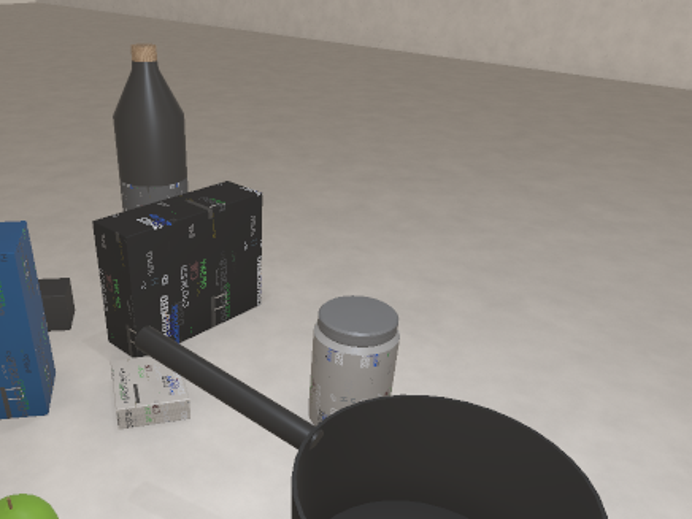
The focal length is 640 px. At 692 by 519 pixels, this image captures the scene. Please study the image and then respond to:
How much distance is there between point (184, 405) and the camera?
61.7 centimetres

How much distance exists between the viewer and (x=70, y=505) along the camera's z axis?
19.90 inches

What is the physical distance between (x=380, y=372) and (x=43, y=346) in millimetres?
344

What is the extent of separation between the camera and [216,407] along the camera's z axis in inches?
25.52

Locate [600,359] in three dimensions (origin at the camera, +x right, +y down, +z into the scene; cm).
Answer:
(29.9, 12.1, 80.0)

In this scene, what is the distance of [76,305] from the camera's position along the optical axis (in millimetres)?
815

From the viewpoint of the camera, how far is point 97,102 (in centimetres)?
190.2

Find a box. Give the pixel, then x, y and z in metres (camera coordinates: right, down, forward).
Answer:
(180, 264), at (-0.189, 0.005, 0.715)

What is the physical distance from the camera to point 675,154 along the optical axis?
1663mm

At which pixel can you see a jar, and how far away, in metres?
(351, 354), 0.573 metres

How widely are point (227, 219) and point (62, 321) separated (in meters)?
0.24

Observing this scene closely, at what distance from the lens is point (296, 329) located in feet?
2.64

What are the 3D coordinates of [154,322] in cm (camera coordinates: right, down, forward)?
(-21.9, 7.1, 70.9)

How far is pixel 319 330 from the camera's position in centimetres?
59.7
